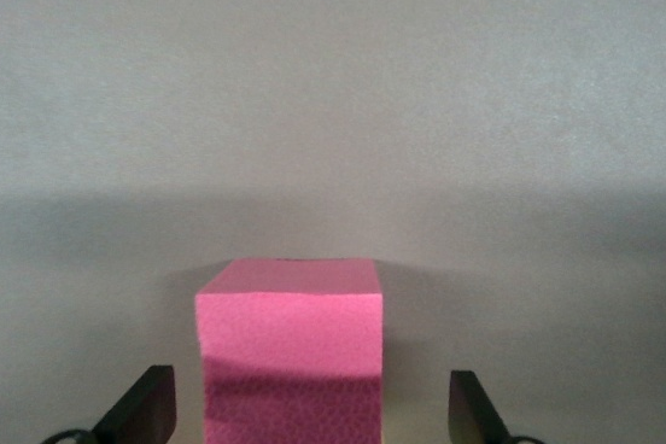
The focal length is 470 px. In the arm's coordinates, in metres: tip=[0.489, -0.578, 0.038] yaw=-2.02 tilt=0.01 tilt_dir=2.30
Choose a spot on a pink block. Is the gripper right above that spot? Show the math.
Pink block: pixel (288, 329)
Going straight down, the gripper lands at: (313, 394)
Offset right in the image: about -0.006 m
Offset up in the image: about 0.028 m
Image right, in the arm's axes = (cos(yaw), sin(yaw)) = (cos(-2.02), sin(-2.02)) = (-0.434, -0.901)
Image up, in the arm's axes = (-sin(yaw), cos(yaw)) = (0.901, -0.434)
Move = offset right * image right + offset up * image up = -0.006 * (-0.434, -0.901) + 0.028 * (0.901, -0.434) = (0.028, -0.007) m
Goal = tip + move = (0.489, -0.578) + (0.028, -0.007) = (0.517, -0.585) m
Distance to move = sqrt(0.028^2 + (-0.007)^2) = 0.029 m
Lined up (within 0.02 m)? 0.029 >= 0.02, so no
